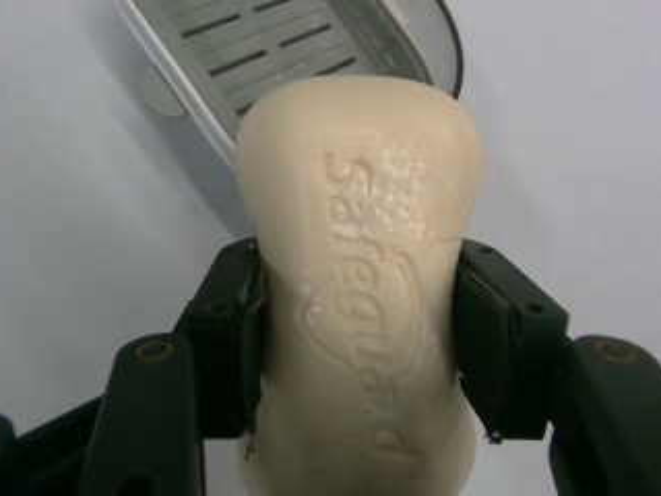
In this image, is the cream soap near [360, 280] over 3 centimeters away from the camera?

yes

Say the depth of the surface at [232, 60]. Round it.

The depth is 15 centimeters.

Distance, the cream soap near [360, 280] to the surface at [65, 280]? Round it.

Around 14 centimeters.

Tell me whether the surface at [129, 205] is closer to the camera than the surface at [447, 437].

no

